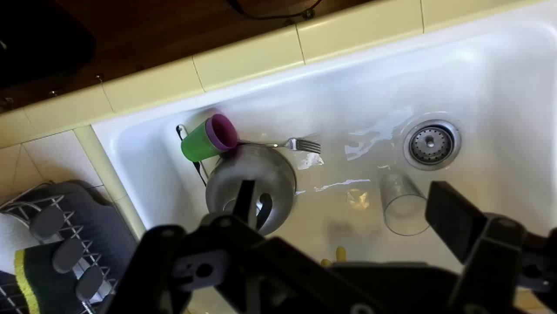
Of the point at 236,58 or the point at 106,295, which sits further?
the point at 106,295

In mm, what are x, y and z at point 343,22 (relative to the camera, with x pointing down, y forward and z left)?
(-193, 457, -90)

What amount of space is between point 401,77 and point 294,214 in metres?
0.379

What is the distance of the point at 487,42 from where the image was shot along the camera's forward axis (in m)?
0.546

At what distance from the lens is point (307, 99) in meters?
0.657

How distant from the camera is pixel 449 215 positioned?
0.457 ft

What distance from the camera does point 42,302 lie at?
44.8 cm

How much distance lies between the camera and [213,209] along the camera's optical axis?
63.6cm

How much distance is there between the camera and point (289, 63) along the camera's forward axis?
19.04 inches

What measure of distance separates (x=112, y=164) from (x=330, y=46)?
0.437 meters

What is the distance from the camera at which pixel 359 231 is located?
750 mm

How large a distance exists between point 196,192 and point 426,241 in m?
0.540

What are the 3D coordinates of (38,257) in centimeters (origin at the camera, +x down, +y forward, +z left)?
(14.1, 45.5, 34.5)

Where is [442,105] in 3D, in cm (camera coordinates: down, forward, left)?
(-10.4, 63.3, -32.0)

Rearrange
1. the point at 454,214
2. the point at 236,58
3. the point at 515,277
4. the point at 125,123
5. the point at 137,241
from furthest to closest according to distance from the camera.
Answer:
the point at 137,241, the point at 125,123, the point at 236,58, the point at 454,214, the point at 515,277

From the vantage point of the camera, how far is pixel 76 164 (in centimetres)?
57.2

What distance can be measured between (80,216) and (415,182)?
657 mm

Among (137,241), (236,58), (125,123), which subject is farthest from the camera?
(137,241)

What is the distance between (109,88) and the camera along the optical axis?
1.717 ft

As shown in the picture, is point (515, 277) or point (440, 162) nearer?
point (515, 277)

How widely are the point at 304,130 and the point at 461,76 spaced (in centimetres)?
31.4

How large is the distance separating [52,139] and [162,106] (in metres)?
0.209

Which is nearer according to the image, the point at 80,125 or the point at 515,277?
the point at 515,277
